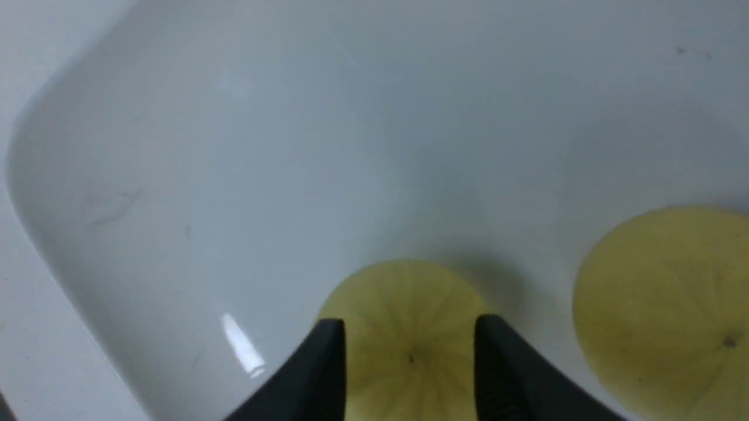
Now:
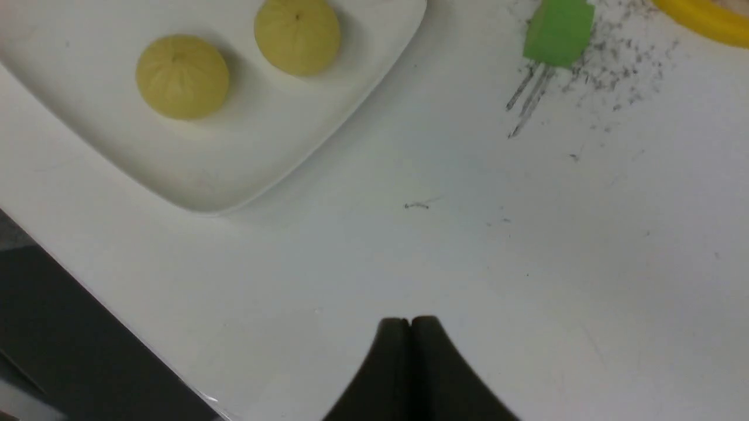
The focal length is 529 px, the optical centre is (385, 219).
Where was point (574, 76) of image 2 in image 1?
out of view
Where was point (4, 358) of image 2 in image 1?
out of view
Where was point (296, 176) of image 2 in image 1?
out of view
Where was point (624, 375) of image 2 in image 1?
out of view
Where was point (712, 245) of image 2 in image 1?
out of view
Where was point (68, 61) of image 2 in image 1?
[194, 276]
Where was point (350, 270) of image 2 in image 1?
out of view
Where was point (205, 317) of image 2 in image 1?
out of view
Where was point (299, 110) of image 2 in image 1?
out of view
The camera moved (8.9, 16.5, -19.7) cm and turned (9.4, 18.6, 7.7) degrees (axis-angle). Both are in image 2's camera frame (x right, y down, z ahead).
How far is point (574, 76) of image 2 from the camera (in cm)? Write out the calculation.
In image 1: out of view, so can't triangulate
Estimated depth ≈ 39.5 cm
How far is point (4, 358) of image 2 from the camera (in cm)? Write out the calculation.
In image 1: out of view, so can't triangulate
Estimated depth ≈ 31.1 cm
